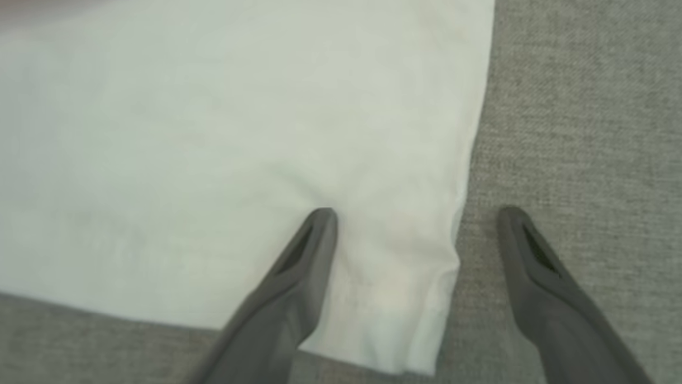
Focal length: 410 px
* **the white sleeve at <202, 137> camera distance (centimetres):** 10.0
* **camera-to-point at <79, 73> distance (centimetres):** 10.2
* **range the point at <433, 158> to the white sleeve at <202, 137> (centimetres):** 5.4
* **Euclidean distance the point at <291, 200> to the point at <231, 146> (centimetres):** 1.9
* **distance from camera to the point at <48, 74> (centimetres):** 10.2
